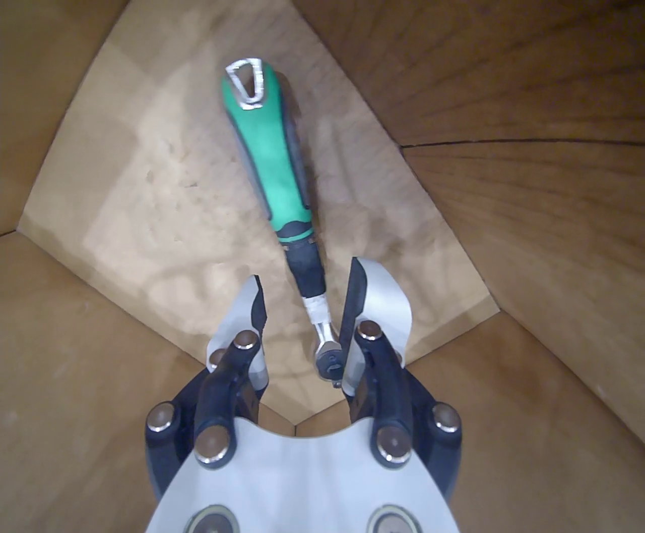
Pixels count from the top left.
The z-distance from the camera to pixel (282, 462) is 7 cm.
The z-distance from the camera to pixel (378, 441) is 7 cm.
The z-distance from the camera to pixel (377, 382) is 7 cm.
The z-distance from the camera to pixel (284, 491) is 6 cm.
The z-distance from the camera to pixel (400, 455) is 6 cm.
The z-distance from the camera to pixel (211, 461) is 6 cm.
